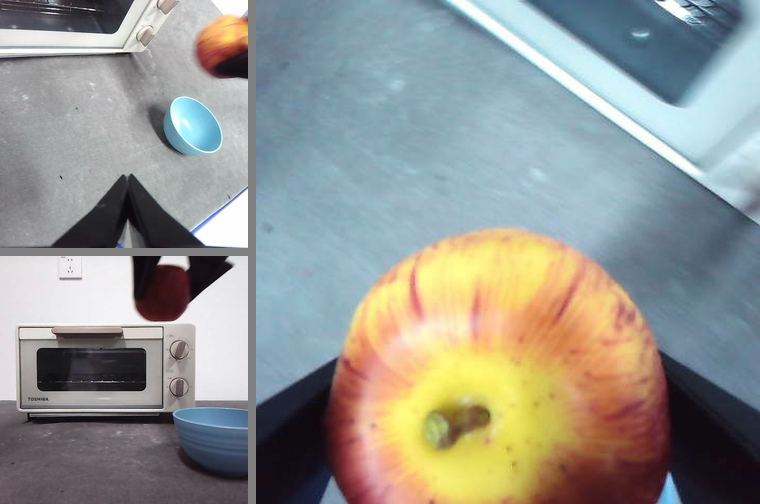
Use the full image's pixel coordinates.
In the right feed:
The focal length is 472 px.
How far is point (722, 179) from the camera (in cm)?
28.5
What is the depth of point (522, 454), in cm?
7.5
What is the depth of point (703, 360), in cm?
31.1
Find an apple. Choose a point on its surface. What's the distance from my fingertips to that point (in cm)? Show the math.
Where the fingertips would meet: pixel (503, 364), depth: about 12.3 cm
Apple: pixel (496, 373), depth: about 7.7 cm
Forward = object depth - fingertip depth = 7.7 - 12.3 = -4.6 cm
Right of the fingertips: about -0.1 cm
Down from the fingertips: about -1.0 cm
Distance = sqrt(forward^2 + right^2 + down^2) = sqrt((-4.6)^2 + (-0.1)^2 + (-1.0)^2) = 4.7 cm
